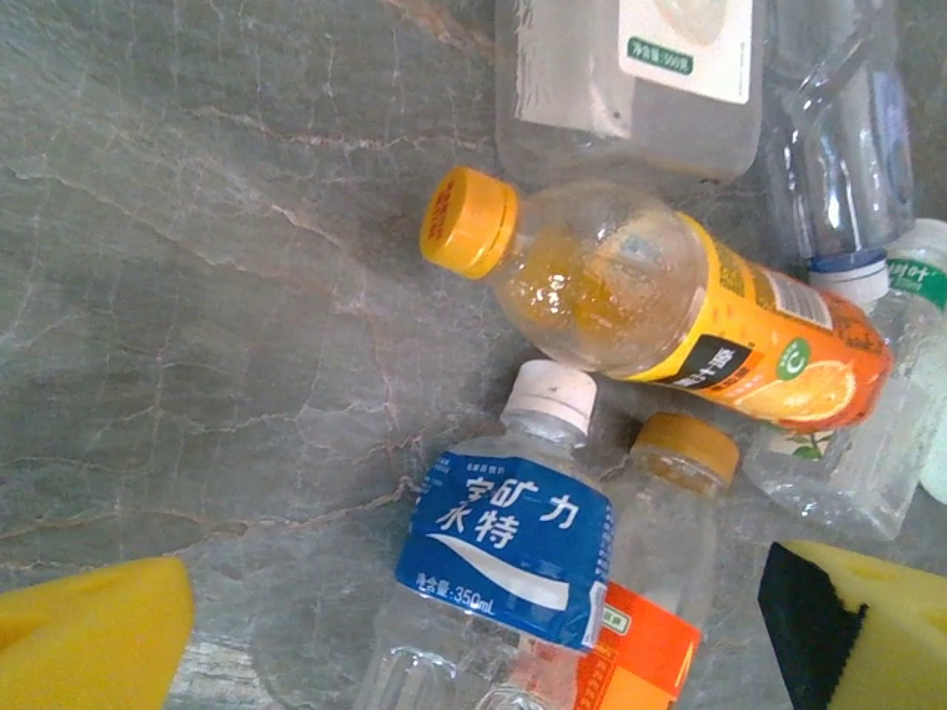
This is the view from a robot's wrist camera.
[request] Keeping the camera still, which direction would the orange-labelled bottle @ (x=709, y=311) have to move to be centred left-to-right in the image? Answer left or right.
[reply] Left.
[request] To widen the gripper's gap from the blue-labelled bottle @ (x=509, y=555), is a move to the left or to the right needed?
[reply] Left.
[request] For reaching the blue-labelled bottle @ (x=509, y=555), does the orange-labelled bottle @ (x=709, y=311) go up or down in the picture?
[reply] Down.
